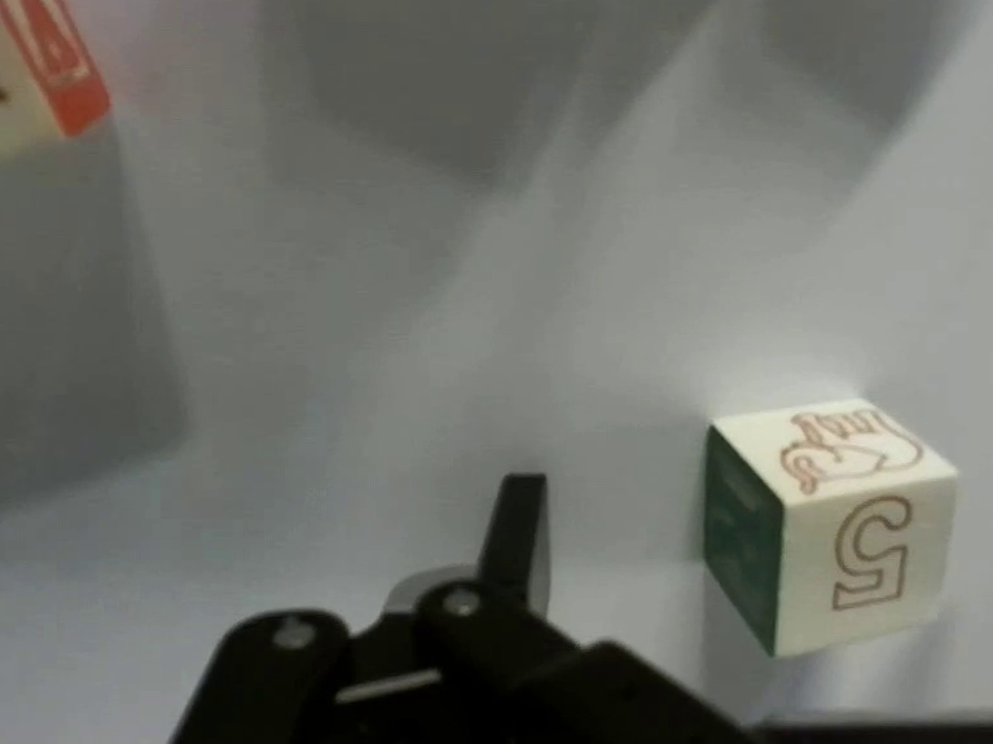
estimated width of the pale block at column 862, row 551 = 5 cm
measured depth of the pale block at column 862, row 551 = 15 cm
